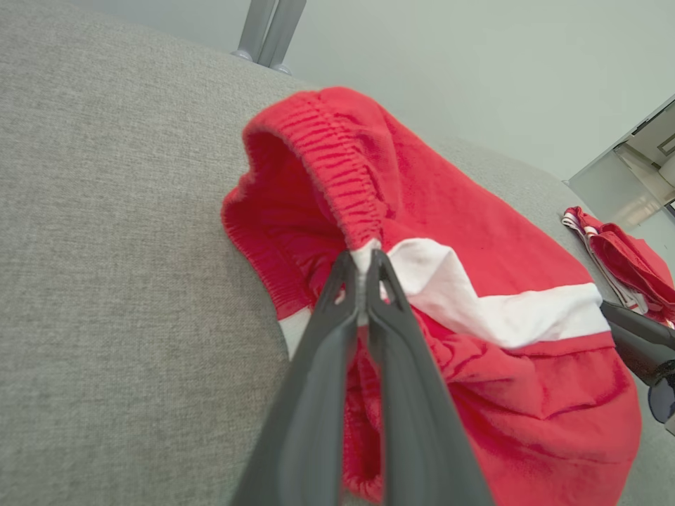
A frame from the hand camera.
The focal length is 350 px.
1. Give me the depth of the waistband at (338, 161).
Approx. 94 millimeters.
2. Estimate the distance from the camera to the spot at (581, 464).
Approx. 152 millimeters.
3. How much extra depth does the spot at (540, 393) have over the spot at (50, 223)?
Approx. 26 millimeters.
4. The waistband at (338, 161) and the spot at (491, 387): distance?
Approx. 116 millimeters.
5. Depth of the spot at (491, 387) from the viewer?
Approx. 143 millimeters.
